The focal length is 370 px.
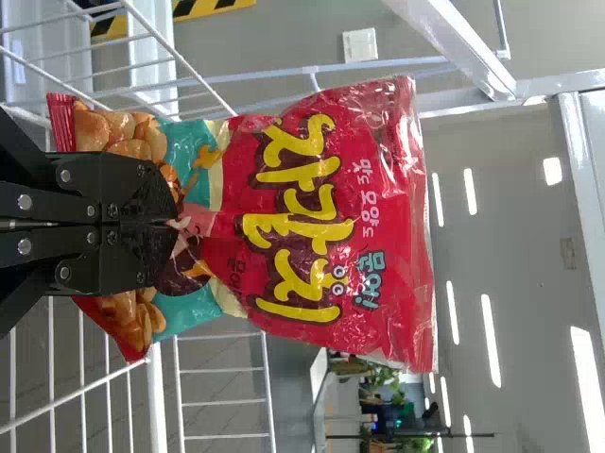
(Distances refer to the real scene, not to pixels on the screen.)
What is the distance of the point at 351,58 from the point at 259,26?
0.391 m

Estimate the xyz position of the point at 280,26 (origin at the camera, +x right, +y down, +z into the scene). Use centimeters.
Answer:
(-8.2, -75.3, 141.5)

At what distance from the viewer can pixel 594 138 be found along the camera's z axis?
0.268 metres

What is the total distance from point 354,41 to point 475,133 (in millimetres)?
558

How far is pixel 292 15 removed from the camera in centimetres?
141.0

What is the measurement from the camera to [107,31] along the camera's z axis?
153.3 cm

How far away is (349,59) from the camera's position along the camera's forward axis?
4.416 feet

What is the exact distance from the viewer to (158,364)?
31.5cm

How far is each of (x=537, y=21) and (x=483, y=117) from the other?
38.1 cm

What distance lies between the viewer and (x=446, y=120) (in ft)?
4.100

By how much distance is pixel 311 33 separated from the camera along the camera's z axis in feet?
4.555

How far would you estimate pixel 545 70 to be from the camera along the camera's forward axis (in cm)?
122.2

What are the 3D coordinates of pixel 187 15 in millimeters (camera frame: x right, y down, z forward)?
(-462, -841, 1489)

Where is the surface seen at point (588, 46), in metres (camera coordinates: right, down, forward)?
(0.939, -0.579, 1.206)

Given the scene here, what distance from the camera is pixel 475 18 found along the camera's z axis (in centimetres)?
127.1

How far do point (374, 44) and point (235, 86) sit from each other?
53.5cm

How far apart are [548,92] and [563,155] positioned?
4.9 cm

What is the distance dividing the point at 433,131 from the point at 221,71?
0.836m
